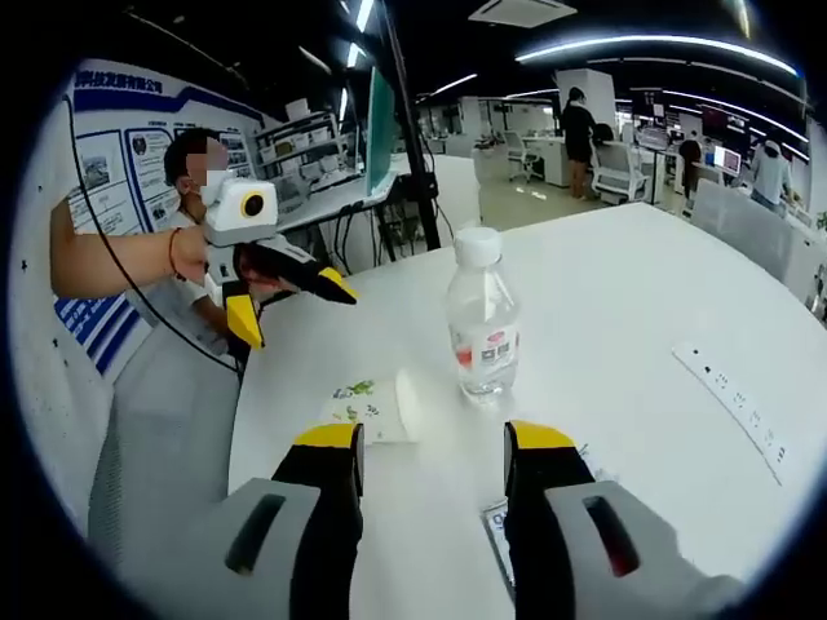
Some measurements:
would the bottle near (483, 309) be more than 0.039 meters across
yes

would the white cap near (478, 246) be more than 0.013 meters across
yes

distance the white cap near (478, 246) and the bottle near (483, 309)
4.5 centimeters

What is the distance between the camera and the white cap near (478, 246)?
17.1 centimeters

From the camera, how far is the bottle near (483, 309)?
18.8 centimeters

